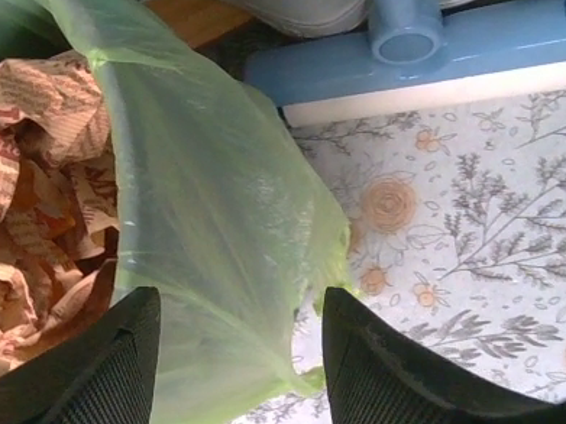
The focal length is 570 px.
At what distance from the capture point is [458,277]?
395 millimetres

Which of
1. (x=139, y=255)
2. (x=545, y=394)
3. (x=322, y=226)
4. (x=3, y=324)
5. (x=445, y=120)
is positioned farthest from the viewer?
(x=445, y=120)

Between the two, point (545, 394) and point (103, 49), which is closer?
point (103, 49)

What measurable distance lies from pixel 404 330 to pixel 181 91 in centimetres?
27.6

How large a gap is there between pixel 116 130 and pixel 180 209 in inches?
1.27

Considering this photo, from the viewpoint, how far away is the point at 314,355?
431 mm

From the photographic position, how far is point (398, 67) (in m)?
0.36

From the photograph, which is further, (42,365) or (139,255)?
(139,255)

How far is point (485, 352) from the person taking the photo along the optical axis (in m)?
0.39

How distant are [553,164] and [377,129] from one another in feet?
0.39

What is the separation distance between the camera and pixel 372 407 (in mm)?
91

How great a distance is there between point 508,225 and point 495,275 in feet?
0.12

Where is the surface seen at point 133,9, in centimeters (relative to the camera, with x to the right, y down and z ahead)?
(-5.1, -6.8, 18.8)

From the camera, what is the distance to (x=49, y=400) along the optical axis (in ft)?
0.24

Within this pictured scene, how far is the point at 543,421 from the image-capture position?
0.140 feet

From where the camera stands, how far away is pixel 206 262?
0.630 feet

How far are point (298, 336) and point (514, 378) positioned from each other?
0.495 ft

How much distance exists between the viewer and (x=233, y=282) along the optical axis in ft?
0.68

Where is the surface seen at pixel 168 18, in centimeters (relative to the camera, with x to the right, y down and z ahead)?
(-9.0, -15.3, 44.0)

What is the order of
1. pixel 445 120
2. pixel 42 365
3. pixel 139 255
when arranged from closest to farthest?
pixel 42 365
pixel 139 255
pixel 445 120

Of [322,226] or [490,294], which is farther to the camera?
[490,294]

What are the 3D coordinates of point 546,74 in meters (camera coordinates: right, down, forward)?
(0.158, -0.083, 0.353)

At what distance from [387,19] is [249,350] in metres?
0.20
